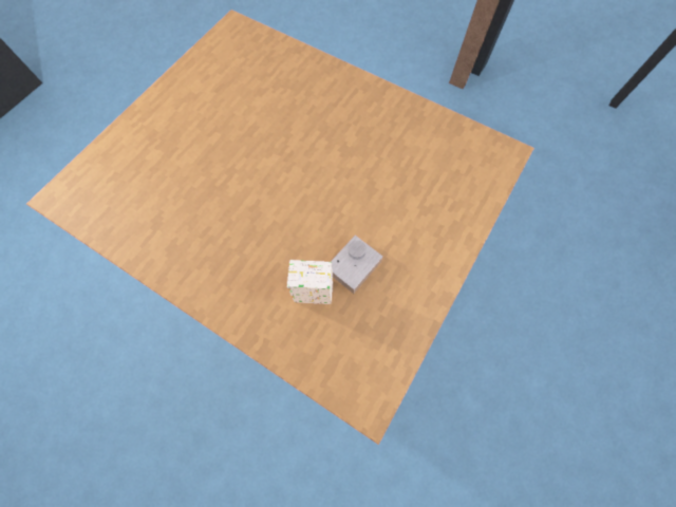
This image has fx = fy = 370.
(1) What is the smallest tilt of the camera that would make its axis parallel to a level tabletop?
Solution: ~68 degrees.
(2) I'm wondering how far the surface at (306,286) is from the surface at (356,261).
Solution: ~14.9 cm.
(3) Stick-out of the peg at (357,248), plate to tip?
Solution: ~1.5 cm.
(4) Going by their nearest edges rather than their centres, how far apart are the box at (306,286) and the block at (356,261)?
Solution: ~0.7 cm.
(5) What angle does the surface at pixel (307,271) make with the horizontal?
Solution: ~0 degrees.
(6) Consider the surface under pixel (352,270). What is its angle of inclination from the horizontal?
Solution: ~1 degree.
